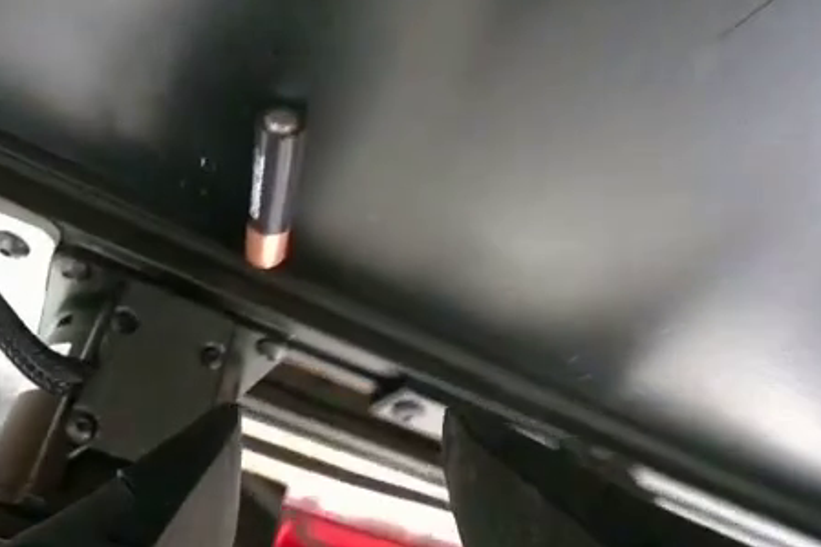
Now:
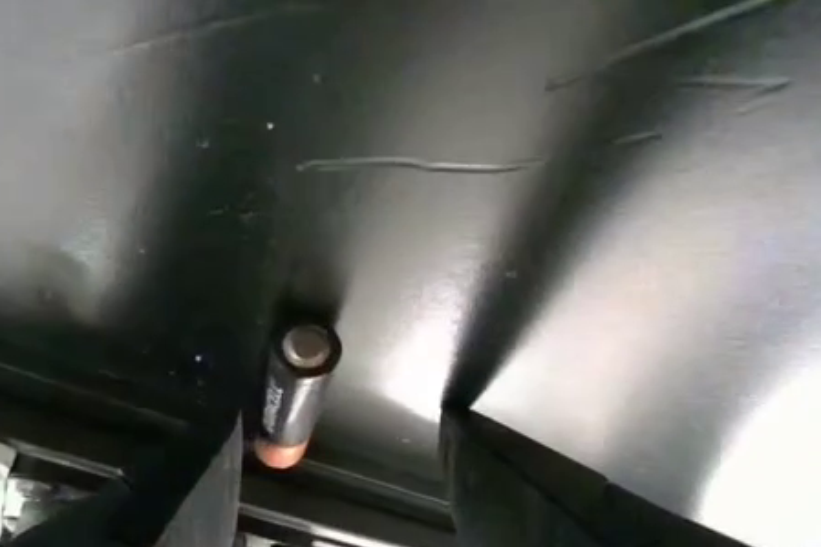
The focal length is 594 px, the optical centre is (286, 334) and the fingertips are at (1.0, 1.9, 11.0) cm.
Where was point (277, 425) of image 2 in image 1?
[261, 207]
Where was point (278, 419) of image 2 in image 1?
[263, 199]
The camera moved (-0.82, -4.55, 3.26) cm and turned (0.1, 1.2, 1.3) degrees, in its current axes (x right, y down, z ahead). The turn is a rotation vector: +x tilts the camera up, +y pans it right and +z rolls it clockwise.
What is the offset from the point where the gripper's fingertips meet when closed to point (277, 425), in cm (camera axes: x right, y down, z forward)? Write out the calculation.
In image 1: (261, 207)
Lens distortion: small
Without the rotation = (261, 207) rotated by (-0.1, -1.2, -1.3) degrees = (246, 209)
Parallax in y = 209 - 425 = -216 px
Pixels from centre = 209 - 334 = -125 px
Depth = (focal length * move down - pixels from centre * move ahead) / parallax = (594 * (-4.55) - (-125) * 3.26) / (-216) = (-2702.7 - (-407.5)) / (-216) = -2295.2 / (-216) = 10.6 cm
Right of the camera = (x - centre x) * depth / focal length = (277 - 286) * 10.6 / 594 = -0.2 cm
Down from the camera = (y - centre y) * depth / focal length = (425 - 334) * 10.6 / 594 = 1.6 cm
Offset = (right, down, depth) - fingertips = (-0.2, 1.6, 10.6) - (1.0, 1.9, 11.0) = (-1.2, -0.3, -0.4) cm
If I closed now, would that point be between the fingertips? yes
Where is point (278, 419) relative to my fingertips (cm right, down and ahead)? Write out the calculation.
In image 1: (263, 199)
Lens distortion: small
Without the rotation = (263, 199) rotated by (-0.1, -1.2, -1.3) degrees = (247, 201)
Parallax in y = 201 - 419 = -218 px
Pixels from centre = 201 - 334 = -133 px
Depth = (focal length * move down - pixels from centre * move ahead) / parallax = (594 * (-4.55) - (-133) * 3.26) / (-218) = (-2702.7 - (-433.58)) / (-218) = -2269.12 / (-218) = 10.4 cm
Right of the camera = (x - centre x) * depth / focal length = (278 - 286) * 10.4 / 594 = -0.1 cm
Down from the camera = (y - centre y) * depth / focal length = (419 - 334) * 10.4 / 594 = 1.5 cm
Offset = (right, down, depth) - fingertips = (-0.1, 1.5, 10.4) - (1.0, 1.9, 11.0) = (-1.1, -0.4, -0.6) cm
If I closed now, would that point be between the fingertips? yes
